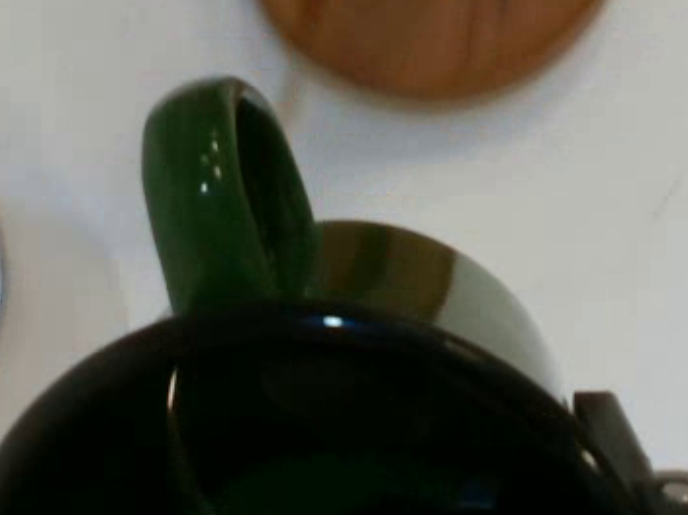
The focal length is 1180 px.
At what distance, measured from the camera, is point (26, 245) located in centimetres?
48.4

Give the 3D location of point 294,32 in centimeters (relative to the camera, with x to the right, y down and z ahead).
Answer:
(-1.9, -8.6, 45.2)

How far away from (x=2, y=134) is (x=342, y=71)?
153 millimetres

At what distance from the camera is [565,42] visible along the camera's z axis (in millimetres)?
425

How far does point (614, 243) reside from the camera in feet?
1.372

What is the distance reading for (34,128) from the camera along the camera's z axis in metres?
0.497

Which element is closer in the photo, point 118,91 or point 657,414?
point 657,414

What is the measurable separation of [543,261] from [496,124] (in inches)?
2.18

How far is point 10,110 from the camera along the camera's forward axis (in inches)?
19.75

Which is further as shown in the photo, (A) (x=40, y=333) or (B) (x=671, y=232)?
(A) (x=40, y=333)

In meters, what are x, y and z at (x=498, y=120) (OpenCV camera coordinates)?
(0.058, -0.051, 0.439)

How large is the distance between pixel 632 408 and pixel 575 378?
2.1 cm

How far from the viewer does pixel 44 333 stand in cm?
47.5

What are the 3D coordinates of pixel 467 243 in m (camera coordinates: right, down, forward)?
(0.045, -0.005, 0.433)

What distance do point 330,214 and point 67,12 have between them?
15.1 centimetres

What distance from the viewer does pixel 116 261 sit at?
472mm

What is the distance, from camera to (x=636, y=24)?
0.432 m

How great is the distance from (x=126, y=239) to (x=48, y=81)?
3.19 inches

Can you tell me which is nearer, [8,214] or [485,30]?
[485,30]

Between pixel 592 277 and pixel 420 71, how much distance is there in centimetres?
9.8

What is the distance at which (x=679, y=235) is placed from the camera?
1.353ft
